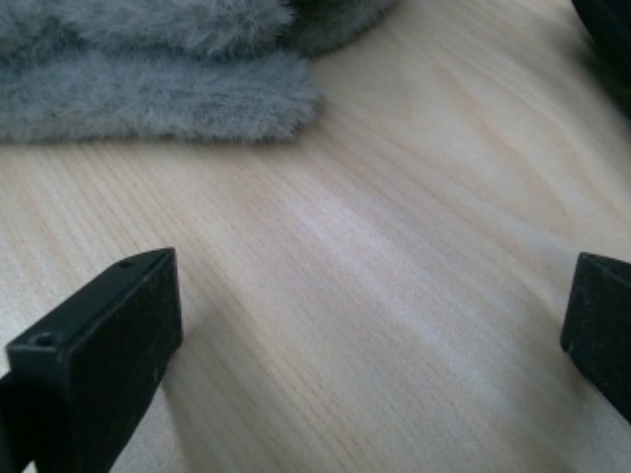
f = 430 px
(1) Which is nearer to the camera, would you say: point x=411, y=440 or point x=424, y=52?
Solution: point x=411, y=440
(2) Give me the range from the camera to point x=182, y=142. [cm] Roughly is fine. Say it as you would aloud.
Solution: thirteen centimetres
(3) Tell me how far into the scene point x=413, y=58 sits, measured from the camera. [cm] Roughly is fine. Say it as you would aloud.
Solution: fourteen centimetres
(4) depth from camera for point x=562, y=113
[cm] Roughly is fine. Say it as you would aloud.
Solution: thirteen centimetres
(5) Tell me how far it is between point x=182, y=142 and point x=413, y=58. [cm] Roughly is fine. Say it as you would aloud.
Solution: eight centimetres
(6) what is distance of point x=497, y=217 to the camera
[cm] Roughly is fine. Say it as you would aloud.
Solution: eleven centimetres
